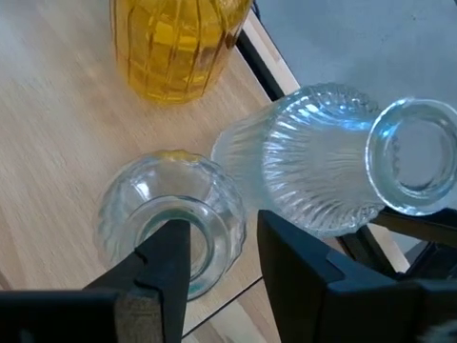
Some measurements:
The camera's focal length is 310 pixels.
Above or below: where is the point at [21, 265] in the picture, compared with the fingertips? The point at [21, 265] appears below the fingertips in the picture.
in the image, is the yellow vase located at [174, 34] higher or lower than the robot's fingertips In the image, the yellow vase located at [174, 34] appears higher than the robot's fingertips.
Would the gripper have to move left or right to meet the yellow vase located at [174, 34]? Left!
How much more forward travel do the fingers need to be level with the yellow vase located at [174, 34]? 1.0 inches along the approach axis.
